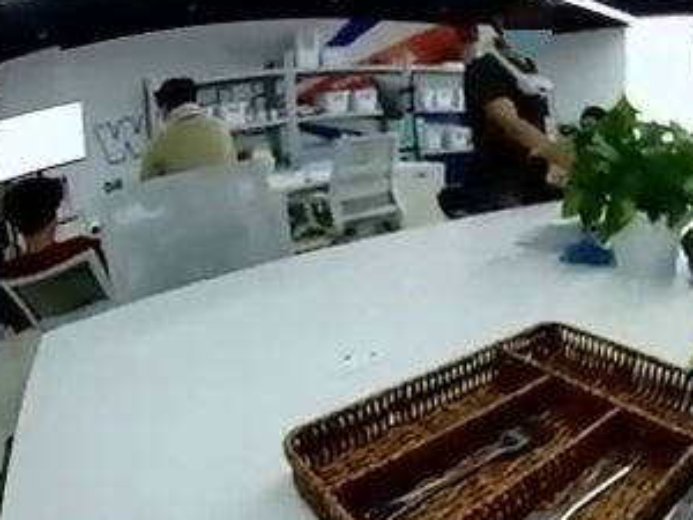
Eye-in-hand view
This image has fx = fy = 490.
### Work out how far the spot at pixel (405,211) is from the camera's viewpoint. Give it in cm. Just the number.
316.0

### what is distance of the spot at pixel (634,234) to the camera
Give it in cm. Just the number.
79.5

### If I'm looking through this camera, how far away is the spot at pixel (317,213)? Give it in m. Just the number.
3.141

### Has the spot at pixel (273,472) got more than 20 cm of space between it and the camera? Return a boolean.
true

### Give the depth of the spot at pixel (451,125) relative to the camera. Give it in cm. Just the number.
484.8

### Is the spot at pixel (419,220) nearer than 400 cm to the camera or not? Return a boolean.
true

